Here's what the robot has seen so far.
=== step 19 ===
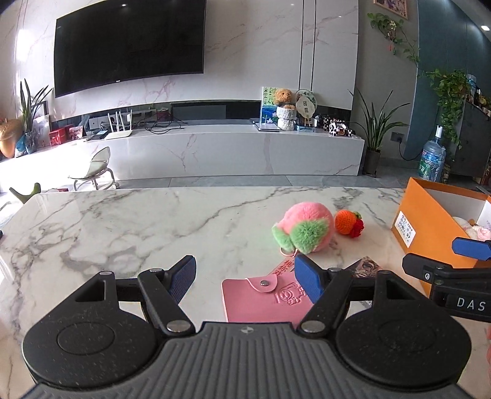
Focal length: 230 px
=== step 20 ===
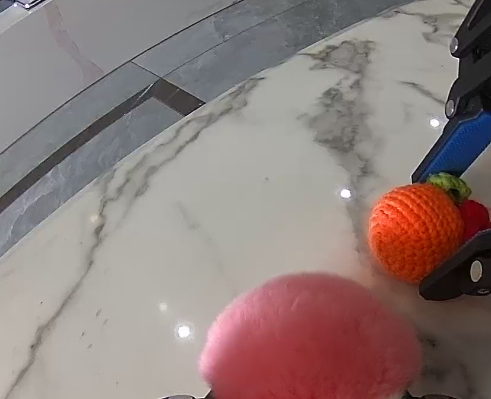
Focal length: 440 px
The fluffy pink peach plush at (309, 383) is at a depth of 0.1 metres.
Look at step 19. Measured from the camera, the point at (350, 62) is 1.4 metres away.
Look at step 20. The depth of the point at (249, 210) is 0.2 metres.
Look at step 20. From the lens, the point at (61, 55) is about 1.1 metres away.
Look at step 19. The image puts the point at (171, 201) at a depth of 0.5 metres.
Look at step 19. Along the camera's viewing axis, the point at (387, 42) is 1.4 metres out.
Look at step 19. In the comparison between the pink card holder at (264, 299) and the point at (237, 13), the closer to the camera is the pink card holder at (264, 299).
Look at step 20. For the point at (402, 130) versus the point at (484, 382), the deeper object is the point at (402, 130).
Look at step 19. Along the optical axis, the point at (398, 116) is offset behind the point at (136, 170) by 0.3 metres.
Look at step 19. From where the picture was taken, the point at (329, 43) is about 1.4 metres away.
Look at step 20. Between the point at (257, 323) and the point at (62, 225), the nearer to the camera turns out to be the point at (257, 323).
